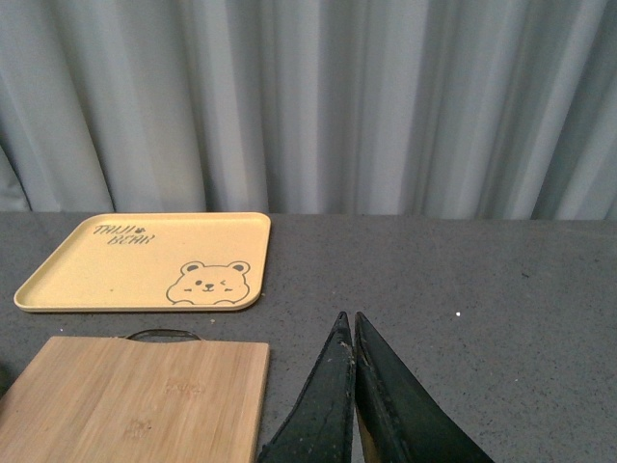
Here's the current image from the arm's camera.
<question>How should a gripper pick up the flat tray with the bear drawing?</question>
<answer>Grip it by its raised rim.</answer>
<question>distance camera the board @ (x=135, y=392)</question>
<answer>35.2 cm</answer>
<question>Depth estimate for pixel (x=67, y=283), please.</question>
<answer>51.6 cm</answer>
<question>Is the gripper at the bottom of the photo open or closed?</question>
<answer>The gripper looks closed, with its finger tips nearly together.</answer>
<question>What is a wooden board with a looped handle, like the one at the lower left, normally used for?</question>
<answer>It is normally used for cutting and preparing food.</answer>
